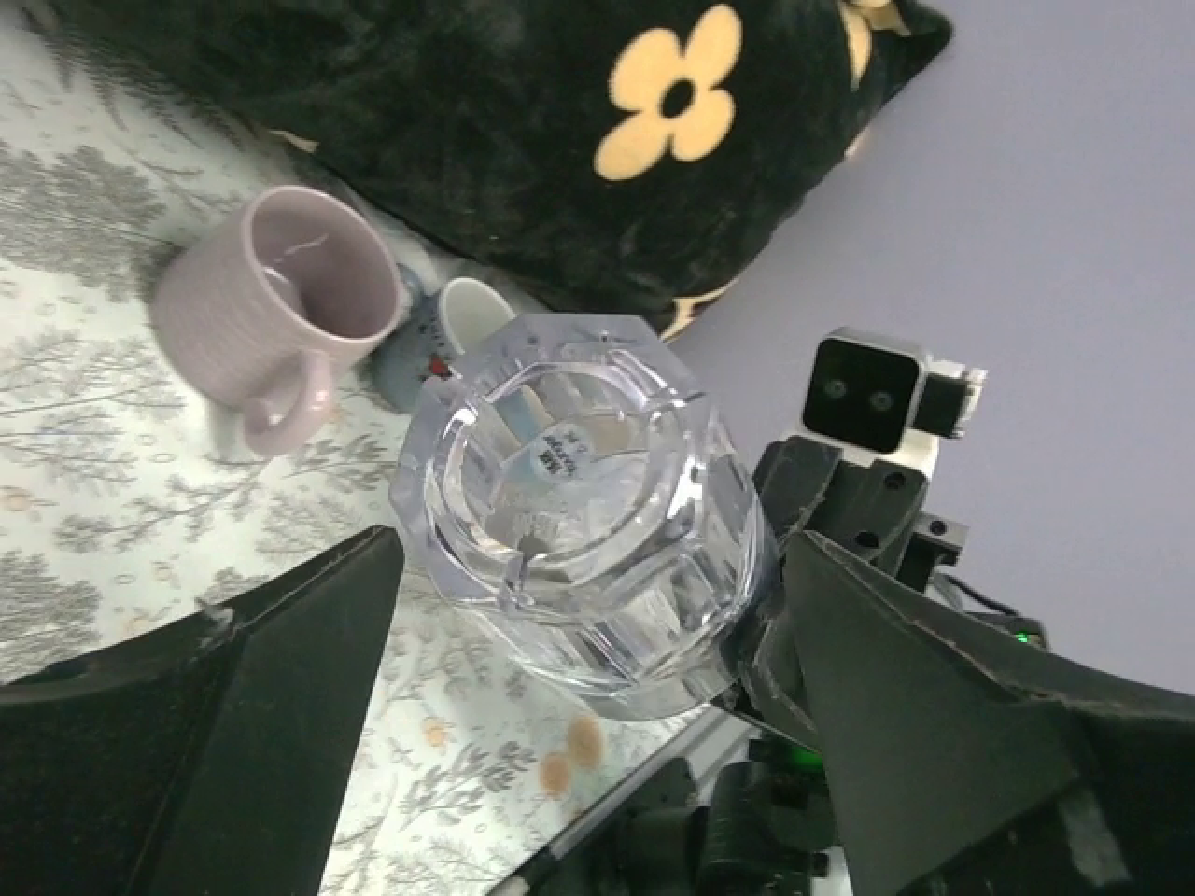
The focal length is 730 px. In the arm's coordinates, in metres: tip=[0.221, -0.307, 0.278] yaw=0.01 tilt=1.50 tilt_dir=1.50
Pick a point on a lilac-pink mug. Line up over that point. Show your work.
Lilac-pink mug: pixel (267, 308)
Spot straight below the gripper: (583, 549)
Gap right in the picture ≈ -0.008 m
Gap up in the picture ≈ 0.180 m
Picture right, in the arm's axes = (cos(yaw), sin(yaw)) = (cos(0.01), sin(0.01)) = (1.000, 0.010)
Picture up, in the arm's axes = (-sin(yaw), cos(yaw)) = (-0.010, 1.000)
Move = gap right × picture right + gap up × picture up = -0.008 × (1.000, 0.010) + 0.180 × (-0.010, 1.000) = (-0.010, 0.180) m
New position = tip + move = (0.221, -0.307) + (-0.010, 0.180) = (0.211, -0.127) m
Distance to move = √((-0.010)² + 0.180²) = 0.180 m
Already lined up (within 0.02 m)? 0.180 ≥ 0.02, so no
